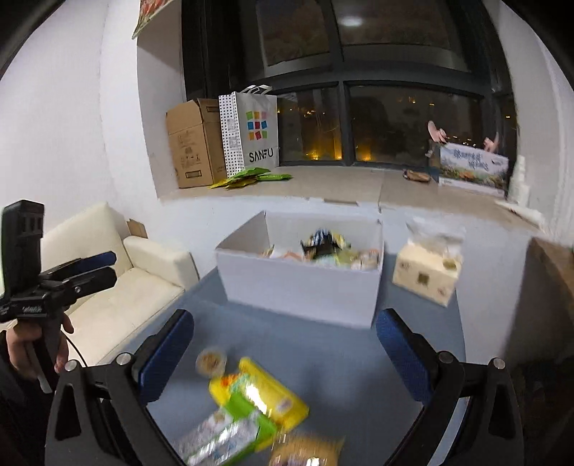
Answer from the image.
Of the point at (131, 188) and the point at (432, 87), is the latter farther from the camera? no
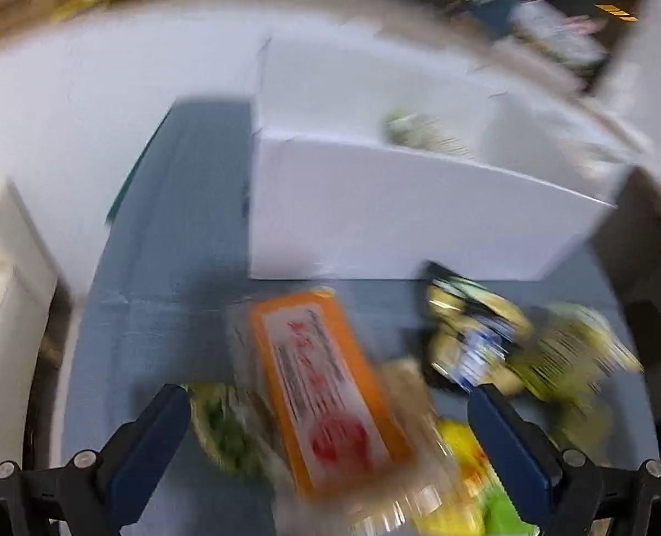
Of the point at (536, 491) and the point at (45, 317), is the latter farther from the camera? yes
